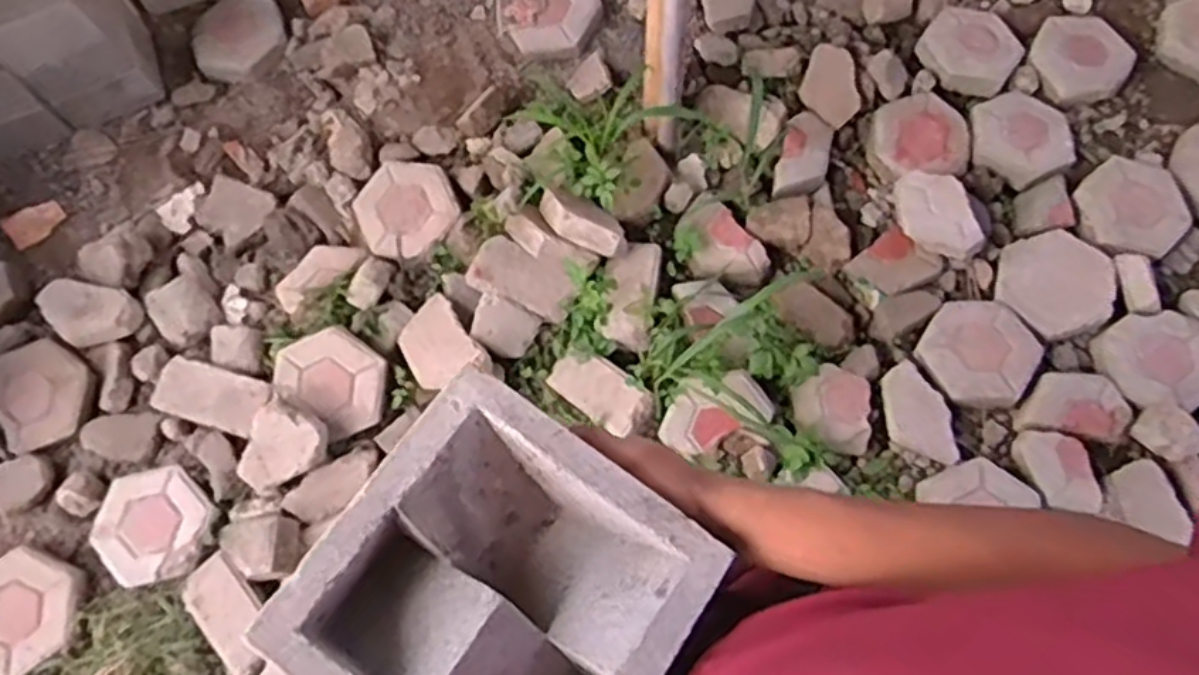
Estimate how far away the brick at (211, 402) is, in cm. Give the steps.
Endpoints: (160, 371), (264, 404)
Actual size ≈ 20.9 cm
Apparent size = √((264 - 160)² + (404 - 371)²) = 109 px
Focal length ≈ 840 px
Depth = focal length · actual size / apparent size = 840 · 20.9 / 109 = 161.1 cm
